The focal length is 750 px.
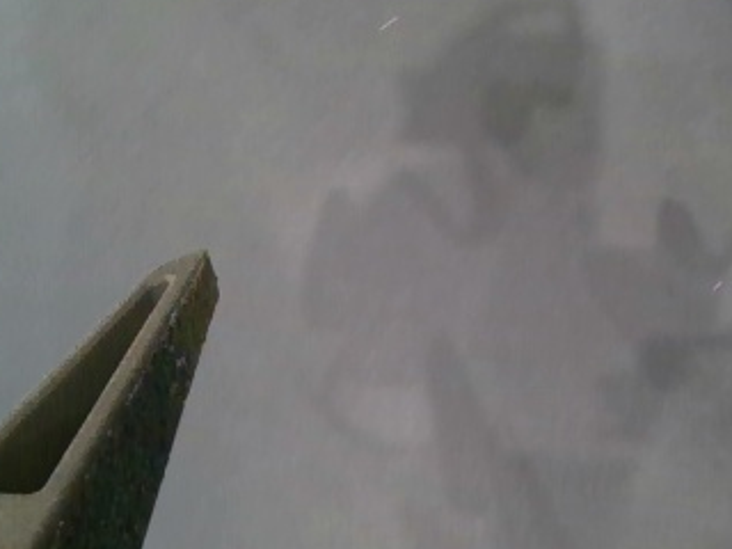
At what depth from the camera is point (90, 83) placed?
242 mm

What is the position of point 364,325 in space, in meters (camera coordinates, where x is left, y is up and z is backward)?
(0.000, -0.018, -0.254)

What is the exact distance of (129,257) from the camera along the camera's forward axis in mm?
258

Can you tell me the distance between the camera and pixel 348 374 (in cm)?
26.0

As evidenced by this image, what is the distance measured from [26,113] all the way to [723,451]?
0.259 metres

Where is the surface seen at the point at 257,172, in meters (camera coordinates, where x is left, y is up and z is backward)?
(0.034, 0.032, -0.244)

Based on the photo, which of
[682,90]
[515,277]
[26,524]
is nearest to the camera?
[26,524]

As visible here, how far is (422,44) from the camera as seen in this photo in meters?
0.225

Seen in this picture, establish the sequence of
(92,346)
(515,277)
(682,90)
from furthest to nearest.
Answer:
(515,277) → (682,90) → (92,346)

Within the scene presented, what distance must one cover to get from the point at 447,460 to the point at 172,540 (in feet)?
0.367

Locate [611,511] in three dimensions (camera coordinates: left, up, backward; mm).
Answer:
(-91, -87, -262)

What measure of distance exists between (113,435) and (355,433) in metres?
0.184

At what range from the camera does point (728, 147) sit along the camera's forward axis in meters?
0.220

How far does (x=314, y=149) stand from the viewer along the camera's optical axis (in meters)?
0.239

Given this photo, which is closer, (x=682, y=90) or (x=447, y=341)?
(x=682, y=90)

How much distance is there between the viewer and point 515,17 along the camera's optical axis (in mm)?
219

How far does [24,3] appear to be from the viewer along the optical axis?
0.237 m

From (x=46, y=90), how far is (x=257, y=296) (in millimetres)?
91

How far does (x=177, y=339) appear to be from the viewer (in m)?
0.110

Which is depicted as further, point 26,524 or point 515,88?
point 515,88

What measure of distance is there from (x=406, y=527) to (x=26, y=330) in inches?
6.01

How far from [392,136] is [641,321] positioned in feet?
0.335

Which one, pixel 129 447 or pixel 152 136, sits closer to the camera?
pixel 129 447
